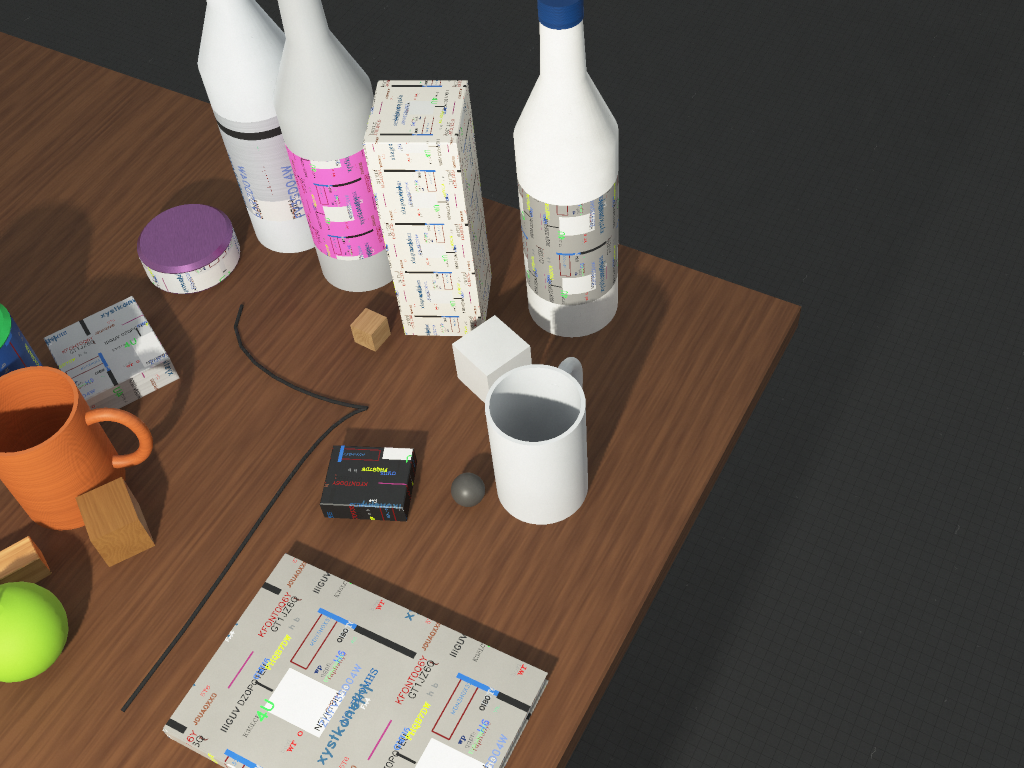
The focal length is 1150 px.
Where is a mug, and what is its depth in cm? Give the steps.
Location: (537, 416)
Edge pixels: (531, 365), (545, 523)
Span in pixels = √((545 − 531)² + (523 − 365)²) = 159 px
Real span ≈ 11.8 cm
Depth = focal length × real span ÷ span in pixels = 1150 × 11.8 ÷ 159 = 85.3 cm
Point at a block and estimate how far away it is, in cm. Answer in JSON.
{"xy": [370, 329], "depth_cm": 94.9}
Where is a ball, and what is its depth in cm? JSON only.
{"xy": [468, 489], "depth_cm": 84.5}
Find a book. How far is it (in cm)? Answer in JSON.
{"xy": [352, 685], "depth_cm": 76.9}
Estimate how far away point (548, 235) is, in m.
0.868
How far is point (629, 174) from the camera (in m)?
2.300
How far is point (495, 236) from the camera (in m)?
1.035
